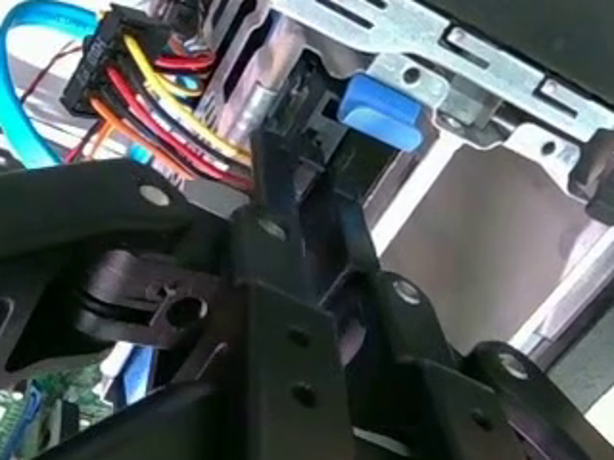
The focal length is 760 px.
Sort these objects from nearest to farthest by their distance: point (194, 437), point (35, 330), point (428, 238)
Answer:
1. point (194, 437)
2. point (35, 330)
3. point (428, 238)

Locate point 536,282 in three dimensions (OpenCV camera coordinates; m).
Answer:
(0.055, 0.013, 0.188)

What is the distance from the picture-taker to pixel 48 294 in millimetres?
103

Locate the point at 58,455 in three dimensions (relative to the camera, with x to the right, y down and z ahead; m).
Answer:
(-0.024, 0.022, 0.071)

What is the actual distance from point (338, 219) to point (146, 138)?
44 mm

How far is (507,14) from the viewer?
132 mm

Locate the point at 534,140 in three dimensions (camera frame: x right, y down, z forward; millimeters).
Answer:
(47, -19, 164)

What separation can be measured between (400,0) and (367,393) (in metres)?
0.066

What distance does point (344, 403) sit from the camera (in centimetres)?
8.7

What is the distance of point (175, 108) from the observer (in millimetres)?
150

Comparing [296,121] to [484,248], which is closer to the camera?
[296,121]

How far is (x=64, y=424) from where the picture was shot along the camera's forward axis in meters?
0.330

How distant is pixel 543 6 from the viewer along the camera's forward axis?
13.2 cm

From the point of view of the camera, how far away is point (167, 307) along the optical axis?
0.118m

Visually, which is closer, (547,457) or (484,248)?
(547,457)

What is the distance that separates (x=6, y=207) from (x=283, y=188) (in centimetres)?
5.7

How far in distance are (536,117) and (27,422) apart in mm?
296

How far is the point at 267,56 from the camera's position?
0.552 ft

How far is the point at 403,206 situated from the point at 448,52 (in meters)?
0.044

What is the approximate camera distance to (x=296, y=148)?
0.161 m

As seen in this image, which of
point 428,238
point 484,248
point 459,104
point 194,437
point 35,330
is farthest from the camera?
point 428,238
